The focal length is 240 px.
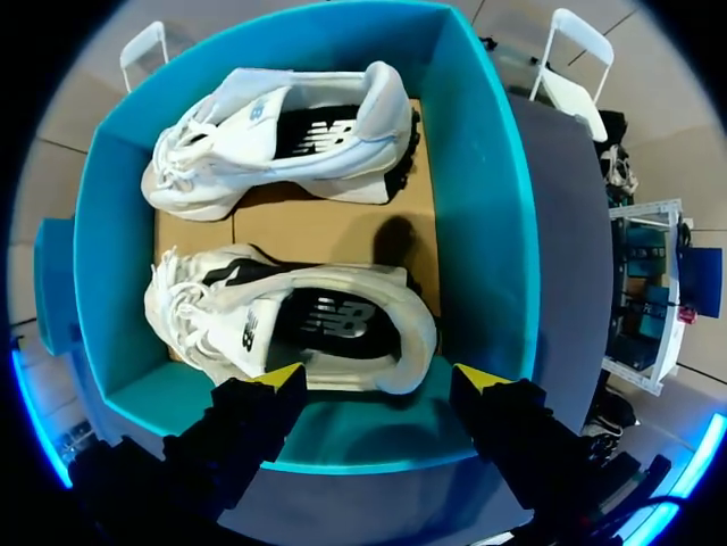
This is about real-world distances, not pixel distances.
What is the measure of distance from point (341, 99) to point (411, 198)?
0.114 meters

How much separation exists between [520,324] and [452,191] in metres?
0.117

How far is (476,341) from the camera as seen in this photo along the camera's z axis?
154 millimetres

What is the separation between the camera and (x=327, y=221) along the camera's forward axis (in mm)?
219

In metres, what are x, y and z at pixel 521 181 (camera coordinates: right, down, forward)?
(0.066, -0.046, 0.090)

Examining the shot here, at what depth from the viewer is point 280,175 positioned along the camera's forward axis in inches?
5.21

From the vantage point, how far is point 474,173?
13.2 centimetres

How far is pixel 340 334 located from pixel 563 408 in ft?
1.247

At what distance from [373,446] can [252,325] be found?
0.097 metres

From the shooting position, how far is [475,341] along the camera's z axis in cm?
15.7

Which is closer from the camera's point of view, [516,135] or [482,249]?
[516,135]

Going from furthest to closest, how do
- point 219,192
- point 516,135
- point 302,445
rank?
point 219,192
point 302,445
point 516,135

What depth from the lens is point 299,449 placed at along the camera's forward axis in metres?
0.109

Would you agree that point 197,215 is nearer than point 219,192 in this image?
No

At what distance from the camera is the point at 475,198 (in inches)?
5.43

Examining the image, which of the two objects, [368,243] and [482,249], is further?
[368,243]

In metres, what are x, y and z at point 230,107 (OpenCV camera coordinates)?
(-0.118, -0.136, 0.124)

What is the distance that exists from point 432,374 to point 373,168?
17.3 cm

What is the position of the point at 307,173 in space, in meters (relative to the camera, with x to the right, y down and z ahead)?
(-0.046, -0.067, 0.136)

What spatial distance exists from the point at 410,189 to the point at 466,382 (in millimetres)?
185

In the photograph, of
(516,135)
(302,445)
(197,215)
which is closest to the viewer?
(516,135)

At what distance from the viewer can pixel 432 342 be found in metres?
0.121

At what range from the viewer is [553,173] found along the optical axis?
0.757ft
